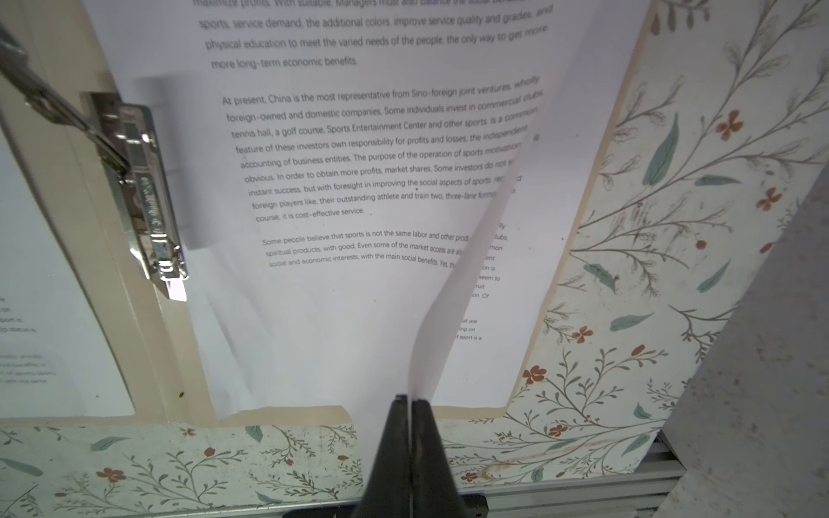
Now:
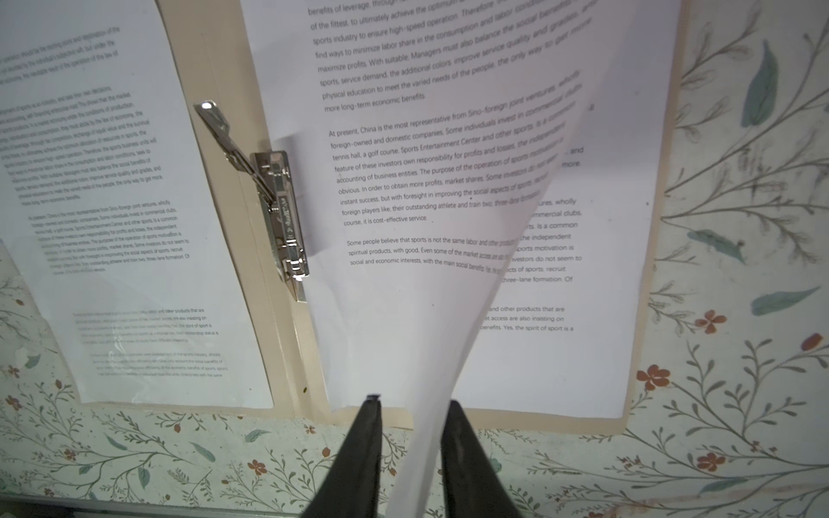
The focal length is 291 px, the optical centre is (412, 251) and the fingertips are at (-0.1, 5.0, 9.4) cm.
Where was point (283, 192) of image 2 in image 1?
[145, 168]
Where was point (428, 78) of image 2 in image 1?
[360, 38]
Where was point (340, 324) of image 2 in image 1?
[255, 323]
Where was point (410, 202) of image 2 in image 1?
[342, 193]
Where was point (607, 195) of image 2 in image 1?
[533, 225]
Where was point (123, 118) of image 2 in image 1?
out of view
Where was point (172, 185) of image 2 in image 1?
out of view
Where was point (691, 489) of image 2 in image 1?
[540, 449]
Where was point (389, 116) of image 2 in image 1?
[308, 83]
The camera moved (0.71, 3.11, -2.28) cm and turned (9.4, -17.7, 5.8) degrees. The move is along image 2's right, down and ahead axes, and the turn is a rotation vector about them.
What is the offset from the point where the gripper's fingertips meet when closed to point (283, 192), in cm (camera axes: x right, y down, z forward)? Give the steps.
Same point in image 1: (145, 168)
Lens distortion: small
Corrected for the turn = (145, 168) rotated by (-9.4, 17.7, -5.8) degrees = (278, 246)
Parallax in y = 246 − 192 = 54 px
Pixels from centre = 246 − 251 = -5 px
Depth = (focal length × move down − pixels from centre × move ahead) / parallax = (291 × 3.11 − (-5) × (-2.28)) / 54 = (905.01 − 11.4) / 54 = 893.61 / 54 = 16.5 cm
Right of the camera ≈ -7.3 cm
Down from the camera ≈ -3.2 cm
Offset = (right, down, depth) − fingertips = (-7.3, -3.2, 16.5) − (-0.1, 5.0, 9.4) = (-7.2, -8.2, 7.1) cm
If I closed now, would that point be between the fingertips? no
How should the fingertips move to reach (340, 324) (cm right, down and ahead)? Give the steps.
Same point in image 1: (255, 323)
Lens distortion: small
Corrected for the turn = (255, 323) rotated by (-9.4, 17.7, -5.8) degrees = (362, 377)
Parallax in y = 377 − 324 = 53 px
Pixels from centre = 377 − 251 = 126 px
Depth = (focal length × move down − pixels from centre × move ahead) / parallax = (291 × 3.11 − 126 × (-2.28)) / 53 = (905.01 − (-287.28)) / 53 = 1192.29 / 53 = 22.5 cm
Right of the camera ≈ -5.5 cm
Down from the camera ≈ 5.3 cm
Offset = (right, down, depth) − fingertips = (-5.5, 5.3, 22.5) − (-0.1, 5.0, 9.4) = (-5.4, 0.3, 13.1) cm
If I closed now, would that point be between the fingertips? no
